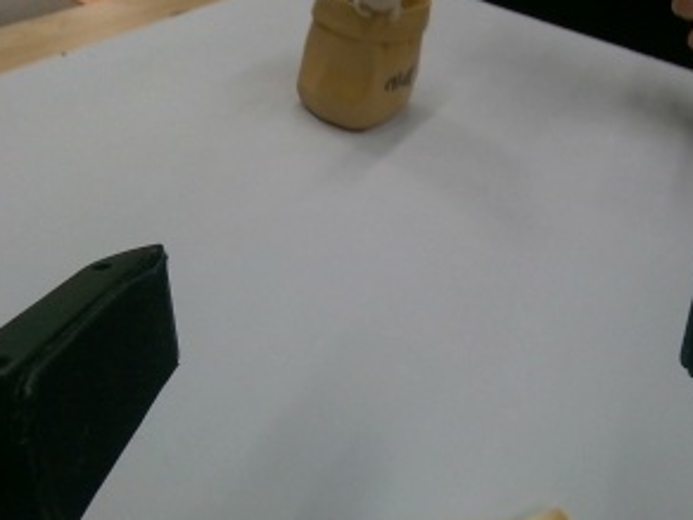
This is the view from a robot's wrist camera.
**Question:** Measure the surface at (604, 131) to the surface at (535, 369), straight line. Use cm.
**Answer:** 24.8 centimeters.

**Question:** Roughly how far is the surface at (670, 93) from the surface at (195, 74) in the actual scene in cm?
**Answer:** 41.4 centimeters.

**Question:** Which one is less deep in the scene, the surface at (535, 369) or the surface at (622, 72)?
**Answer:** The surface at (535, 369).

